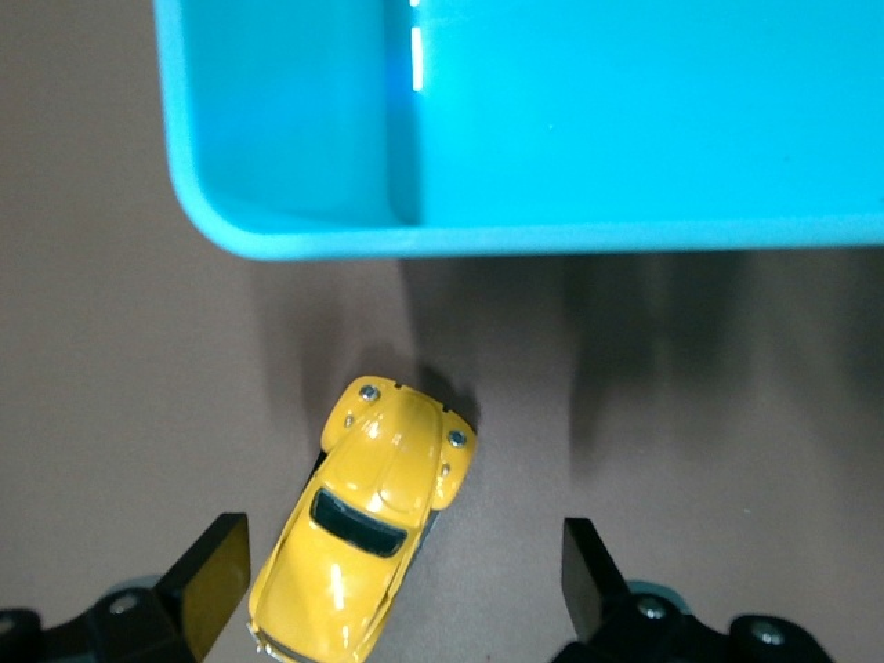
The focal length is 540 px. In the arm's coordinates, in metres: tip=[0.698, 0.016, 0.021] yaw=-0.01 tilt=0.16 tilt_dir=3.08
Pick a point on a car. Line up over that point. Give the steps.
Car: pixel (366, 536)
Spot straight below the gripper: (410, 528)
Gap right in the picture ≈ -0.012 m
Gap up in the picture ≈ -0.001 m
Picture right, in the arm's axes = (cos(yaw), sin(yaw)) = (cos(-0.01), sin(-0.01)) = (1.000, -0.010)
Picture up, in the arm's axes = (-sin(yaw), cos(yaw)) = (0.010, 1.000)
Move = gap right · picture right + gap up · picture up = -0.012 · (1.000, -0.010) + (-0.001) · (0.010, 1.000) = (-0.012, -0.001) m
Target = tip + move = (0.698, 0.016) + (-0.012, -0.001) = (0.686, 0.015) m
Distance to move = √((-0.012)² + (-0.001)²) = 0.012 m
Already lined up (within 0.02 m)? 0.012 < 0.02, so yes
